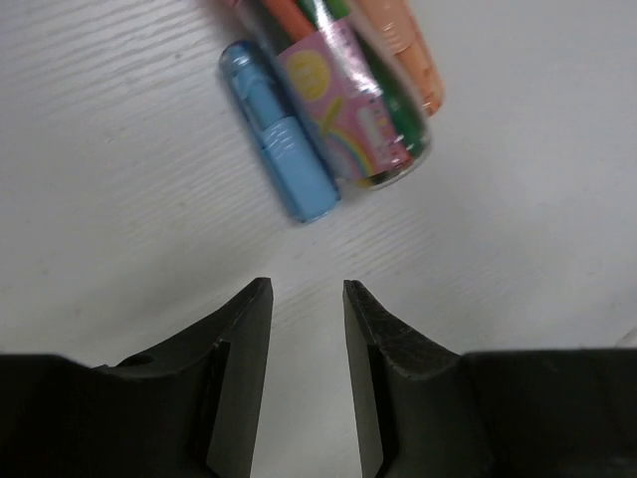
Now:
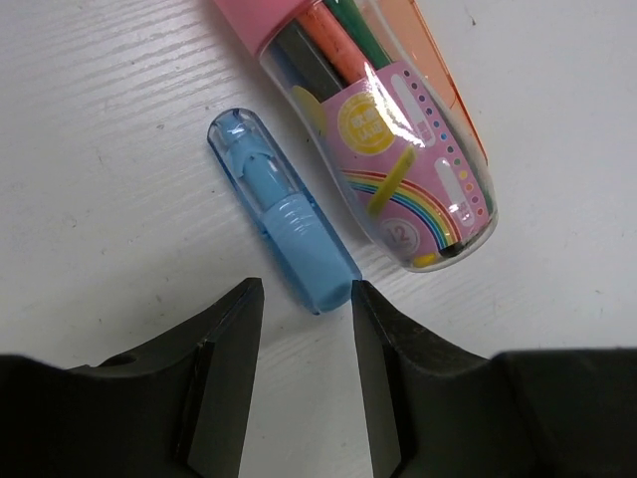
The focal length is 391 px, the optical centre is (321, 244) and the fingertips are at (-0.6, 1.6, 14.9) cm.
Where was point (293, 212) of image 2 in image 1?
[285, 132]
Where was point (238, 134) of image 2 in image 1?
[244, 63]
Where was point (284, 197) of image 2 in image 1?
[278, 119]
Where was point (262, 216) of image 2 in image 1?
[261, 134]
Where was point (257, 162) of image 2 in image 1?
[258, 88]
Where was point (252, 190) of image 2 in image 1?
[254, 112]
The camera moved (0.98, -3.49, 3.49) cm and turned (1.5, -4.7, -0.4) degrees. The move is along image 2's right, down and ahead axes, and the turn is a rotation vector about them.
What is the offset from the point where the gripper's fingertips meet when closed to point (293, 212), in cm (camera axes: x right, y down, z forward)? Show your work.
Match in image 1: (285, 132)
Lens distortion: small
With the camera's turn undone = (285, 132) rotated by (-1.5, 4.7, 0.4) degrees = (318, 143)
Disparity in y = 143 − 212 = -69 px
Pixels from centre = 143 − 244 = -101 px
Depth = (focal length × move down − pixels from centre × move ahead) / disparity = (391 × (-3.49) − (-101) × 3.49) / (-69) = (-1364.59 − (-352.49)) / (-69) = -1012.1 / (-69) = 14.7 cm
Right of the camera = (x − centre x) × depth / focal length = (293 − 321) × 14.7 / 391 = -1.1 cm
Down from the camera = (y − centre y) × depth / focal length = (212 − 244) × 14.7 / 391 = -1.2 cm
From the fingertips = (right, down, depth) − fingertips = (-1.1, -1.2, 14.7) − (-0.6, 1.6, 14.9) = (-0.5, -2.8, -0.2) cm
Would closing now pinch that exact spot? no
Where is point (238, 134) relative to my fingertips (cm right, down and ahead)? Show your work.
Match in image 1: (244, 63)
Lens distortion: small
With the camera's turn undone = (244, 63) rotated by (-1.5, 4.7, 0.4) degrees = (279, 77)
Disparity in y = 77 − 134 = -57 px
Pixels from centre = 77 − 244 = -167 px
Depth = (focal length × move down − pixels from centre × move ahead) / disparity = (391 × (-3.49) − (-167) × 3.49) / (-57) = (-1364.59 − (-582.83)) / (-57) = -781.76 / (-57) = 13.7 cm
Right of the camera = (x − centre x) × depth / focal length = (238 − 321) × 13.7 / 391 = -2.9 cm
Down from the camera = (y − centre y) × depth / focal length = (134 − 244) × 13.7 / 391 = -3.9 cm
From the fingertips = (right, down, depth) − fingertips = (-2.9, -3.9, 13.7) − (-0.6, 1.6, 14.9) = (-2.3, -5.5, -1.2) cm
Would closing now pinch that exact spot? no
